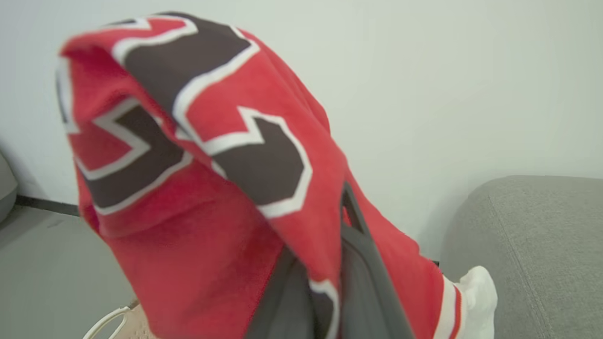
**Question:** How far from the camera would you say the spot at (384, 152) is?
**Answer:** Its depth is about 56.8 centimetres.

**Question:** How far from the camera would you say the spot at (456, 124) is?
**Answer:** Its depth is about 50.1 centimetres.

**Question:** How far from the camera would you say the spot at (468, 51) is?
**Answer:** Its depth is about 44.3 centimetres.

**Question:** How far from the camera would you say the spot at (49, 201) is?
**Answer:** Its depth is about 99.9 centimetres.

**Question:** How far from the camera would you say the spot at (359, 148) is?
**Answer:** Its depth is about 57.9 centimetres.

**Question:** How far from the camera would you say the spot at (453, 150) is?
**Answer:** Its depth is about 52.5 centimetres.

